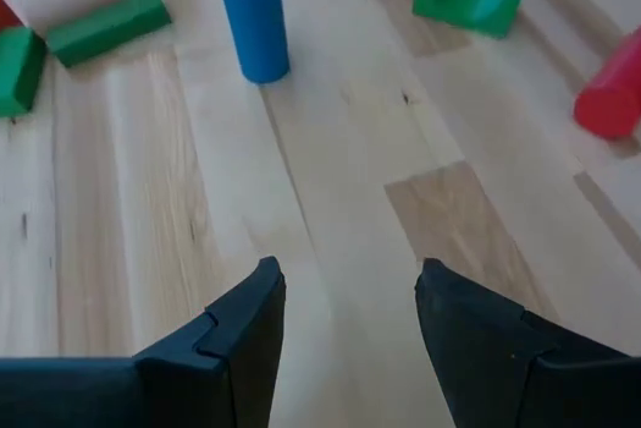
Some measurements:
(1) If I jog the gripper right, will it be heading toward the red cylinder at 617,97? Return a boolean.
Solution: True
(2) Does steering the gripper right carry it away from the blue cylinder at 248,23? Return a boolean.
Solution: True
(3) up or down in the image to move the gripper away from the red cylinder at 617,97?
Solution: Down.
(4) As seen in the frame, should the red cylinder at 617,97 be carried up or down to reach the blue cylinder at 248,23?
Solution: Up.
(5) Is the gripper's fingertip position short of the blue cylinder at 248,23 after moving 0.06 m forward? Return a boolean.
Solution: True
